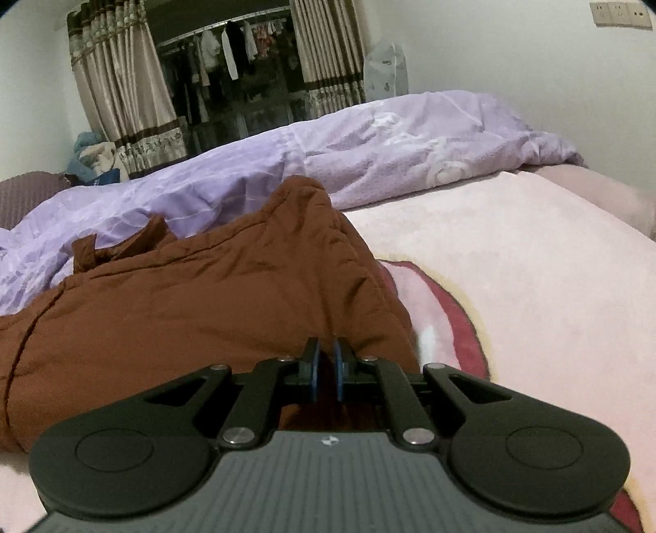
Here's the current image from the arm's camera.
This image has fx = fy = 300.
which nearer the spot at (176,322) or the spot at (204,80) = spot at (176,322)
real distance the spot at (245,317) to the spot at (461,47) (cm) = 181.1
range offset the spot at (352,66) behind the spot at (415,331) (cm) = 183.6
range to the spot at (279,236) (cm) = 21.3
